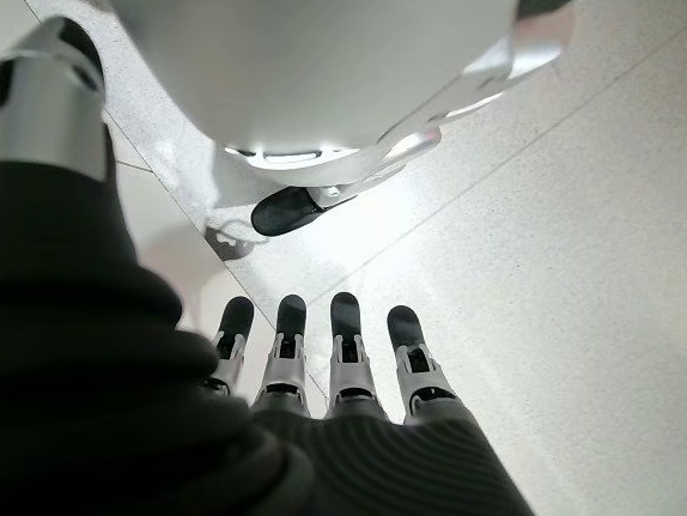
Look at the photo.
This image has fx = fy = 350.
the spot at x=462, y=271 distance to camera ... 0.589m
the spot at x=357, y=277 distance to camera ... 0.565m
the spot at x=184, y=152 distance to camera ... 0.495m
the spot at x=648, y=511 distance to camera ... 0.674m
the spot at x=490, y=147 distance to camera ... 0.576m
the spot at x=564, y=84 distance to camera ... 0.584m
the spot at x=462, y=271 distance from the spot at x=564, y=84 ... 0.320m
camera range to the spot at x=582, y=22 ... 0.579m
